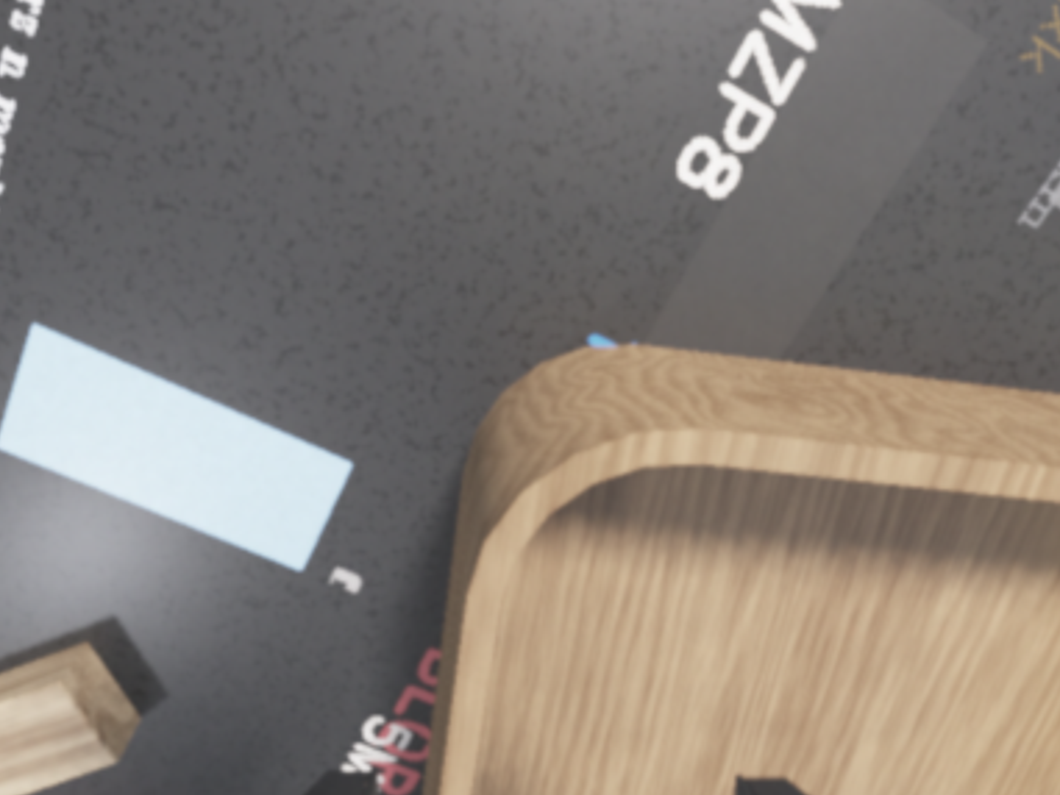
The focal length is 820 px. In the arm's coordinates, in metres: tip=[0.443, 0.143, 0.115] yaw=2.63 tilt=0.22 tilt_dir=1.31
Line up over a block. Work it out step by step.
Block: at (12, 732)
Going straight down, the gripper lands at: (512, 514)
Gap right in the image ≈ -0.143 m
Gap up in the image ≈ -0.058 m
Image right, in the arm's axes = (cos(yaw), sin(yaw)) = (cos(2.63), sin(2.63)) = (-0.872, 0.490)
Image up, in the arm's axes = (-sin(yaw), cos(yaw)) = (-0.490, -0.872)
Move = gap right × image right + gap up × image up = -0.143 × (-0.872, 0.490) + (-0.058) × (-0.490, -0.872) = (0.153, -0.019) m
New position = tip + move = (0.443, 0.143) + (0.153, -0.019) = (0.596, 0.124) m
Distance to move = √(0.153² + (-0.019)²) = 0.154 m
Lined up before moving (within 0.02 m)? 0.154 ≥ 0.02, so no
